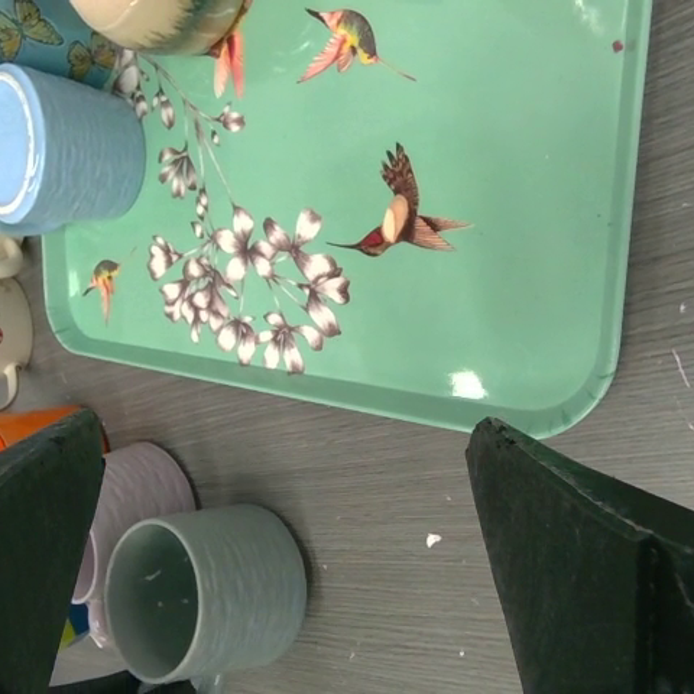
What's the distance between the gripper's fingertips and the mug? Give it in centimeters.
around 22.1 centimetres
